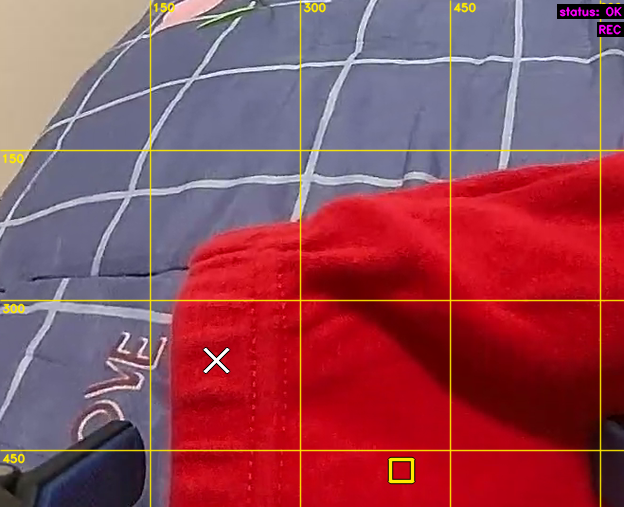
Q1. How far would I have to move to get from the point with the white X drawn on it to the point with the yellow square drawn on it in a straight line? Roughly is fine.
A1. roughly 0.04m

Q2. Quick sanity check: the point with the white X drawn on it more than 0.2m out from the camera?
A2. no

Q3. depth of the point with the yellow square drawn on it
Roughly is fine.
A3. Somewhere near 0.13m.

